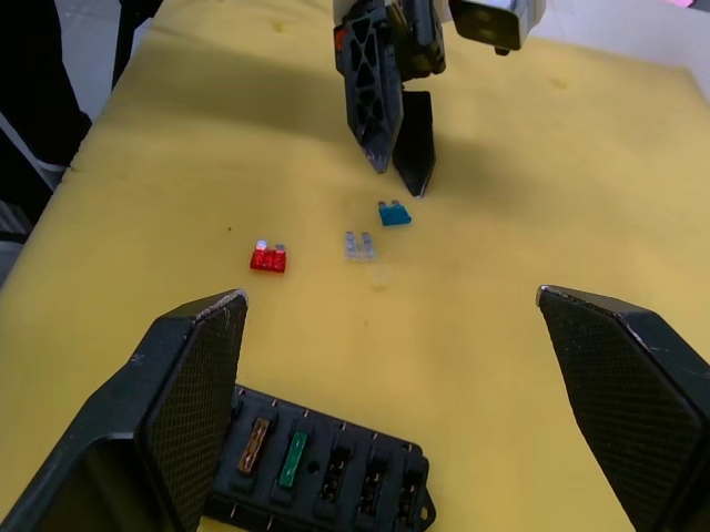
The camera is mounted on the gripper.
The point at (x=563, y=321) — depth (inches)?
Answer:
3.7 inches
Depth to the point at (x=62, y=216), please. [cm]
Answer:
21.7 centimeters
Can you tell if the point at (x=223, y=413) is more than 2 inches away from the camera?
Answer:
Yes
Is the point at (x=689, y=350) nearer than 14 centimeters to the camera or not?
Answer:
Yes
